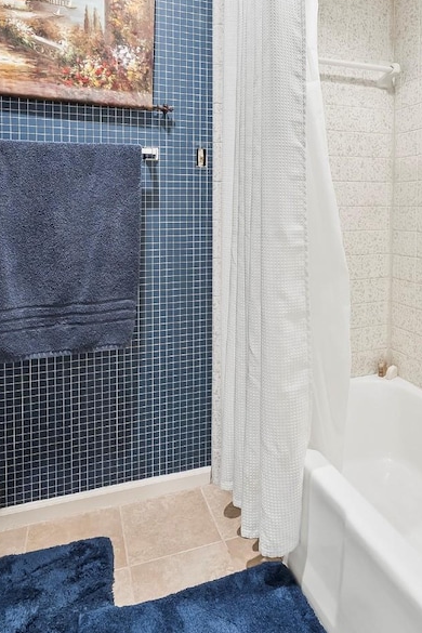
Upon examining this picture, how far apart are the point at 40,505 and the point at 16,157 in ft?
4.21

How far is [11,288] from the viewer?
63.8 inches

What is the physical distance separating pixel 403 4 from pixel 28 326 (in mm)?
2017

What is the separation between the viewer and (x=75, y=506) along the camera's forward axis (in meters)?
1.97

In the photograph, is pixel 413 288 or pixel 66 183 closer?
pixel 66 183

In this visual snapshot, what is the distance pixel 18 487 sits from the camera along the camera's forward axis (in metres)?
1.90

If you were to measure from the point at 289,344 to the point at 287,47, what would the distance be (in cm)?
88

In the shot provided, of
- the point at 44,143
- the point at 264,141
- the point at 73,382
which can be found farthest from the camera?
the point at 73,382

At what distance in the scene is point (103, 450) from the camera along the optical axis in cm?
197

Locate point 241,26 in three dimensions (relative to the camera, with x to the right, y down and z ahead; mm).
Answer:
(106, -1017, 1489)

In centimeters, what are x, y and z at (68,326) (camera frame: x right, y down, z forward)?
(-50, 2, 172)

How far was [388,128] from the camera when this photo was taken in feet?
6.40

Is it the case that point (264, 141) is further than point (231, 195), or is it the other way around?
point (231, 195)

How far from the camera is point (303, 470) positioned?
144cm

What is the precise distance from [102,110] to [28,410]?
3.78 feet

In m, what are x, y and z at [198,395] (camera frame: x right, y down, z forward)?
(-0.05, 0.32, 2.06)

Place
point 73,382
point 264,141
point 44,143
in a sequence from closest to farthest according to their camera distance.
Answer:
point 264,141, point 44,143, point 73,382

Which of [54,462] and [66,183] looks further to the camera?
[54,462]

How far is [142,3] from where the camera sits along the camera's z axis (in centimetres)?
163

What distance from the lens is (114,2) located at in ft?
5.25

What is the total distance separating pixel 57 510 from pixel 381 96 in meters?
2.16

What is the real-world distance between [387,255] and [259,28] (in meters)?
1.16

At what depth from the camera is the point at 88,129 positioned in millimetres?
1700
